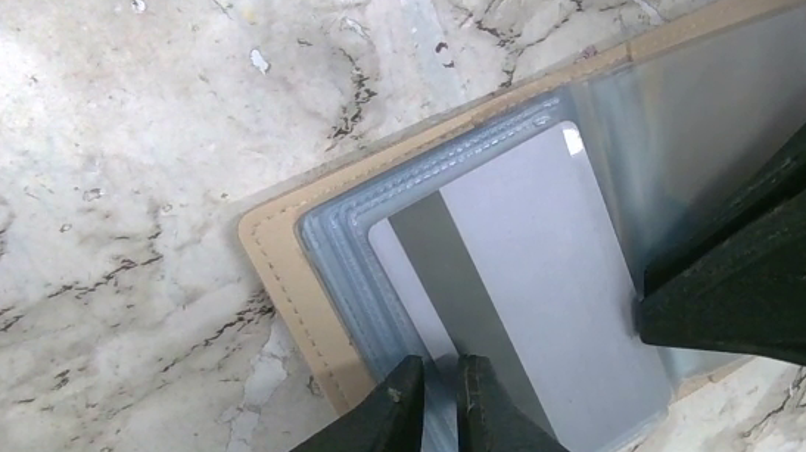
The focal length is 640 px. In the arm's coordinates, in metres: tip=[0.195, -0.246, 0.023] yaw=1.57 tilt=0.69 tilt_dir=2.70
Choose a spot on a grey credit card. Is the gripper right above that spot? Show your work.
Grey credit card: pixel (503, 259)
Where the gripper would land: (435, 362)
Error right in the image ≈ 0.017 m
Error up in the image ≈ 0.024 m
Image right, in the arm's axes = (cos(yaw), sin(yaw)) = (cos(1.57), sin(1.57)) = (0.001, 1.000)
Image up, in the arm's axes = (-sin(yaw), cos(yaw)) = (-1.000, 0.001)
Move = error right * image right + error up * image up = 0.017 * (0.001, 1.000) + 0.024 * (-1.000, 0.001) = (-0.024, 0.017) m
Goal = tip + move = (0.195, -0.246) + (-0.024, 0.017) = (0.171, -0.229) m
Distance to move = sqrt((-0.024)^2 + 0.017^2) = 0.029 m
Lined up (within 0.02 m)? 0.029 >= 0.02, so no
